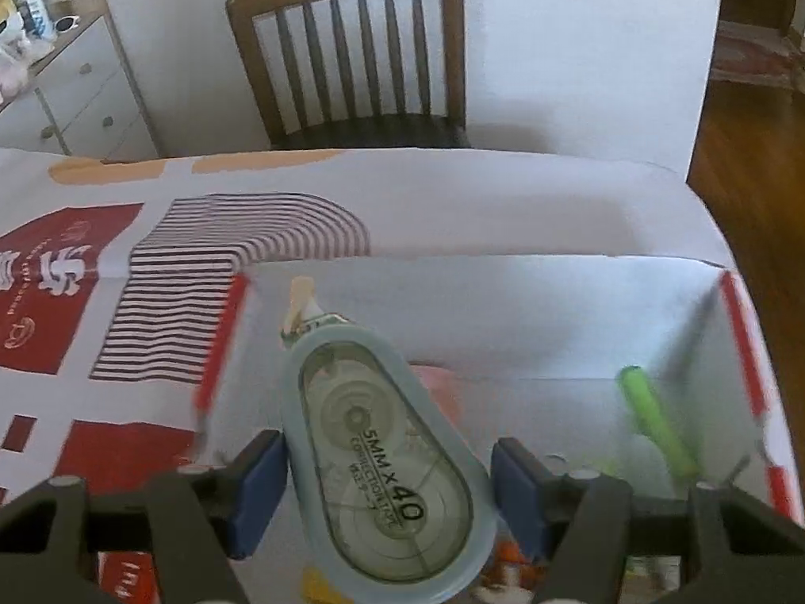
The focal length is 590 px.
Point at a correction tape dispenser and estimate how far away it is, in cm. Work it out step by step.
Pixel: (389, 474)
Edge pixels: (292, 479), (464, 443)
Apparent size = √((464 - 292)² + (479 - 443)²) = 176 px
Actual size ≈ 3.9 cm
Distance = focal length · actual size / apparent size = 590 · 3.9 / 176 = 13.1 cm
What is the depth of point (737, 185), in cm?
159.3
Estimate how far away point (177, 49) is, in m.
1.149
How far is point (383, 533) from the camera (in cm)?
11.9
